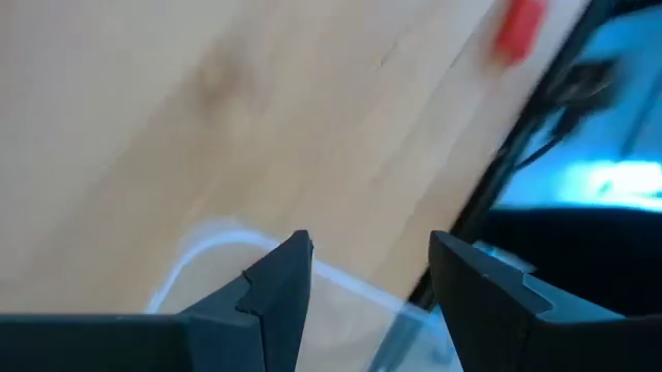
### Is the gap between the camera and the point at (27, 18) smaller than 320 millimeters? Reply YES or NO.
YES

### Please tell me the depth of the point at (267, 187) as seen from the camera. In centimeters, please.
around 22.5 centimeters

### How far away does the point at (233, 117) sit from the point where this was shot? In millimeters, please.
around 208 millimeters

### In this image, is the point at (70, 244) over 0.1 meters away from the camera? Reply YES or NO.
YES

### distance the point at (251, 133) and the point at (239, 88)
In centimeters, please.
around 2.9 centimeters

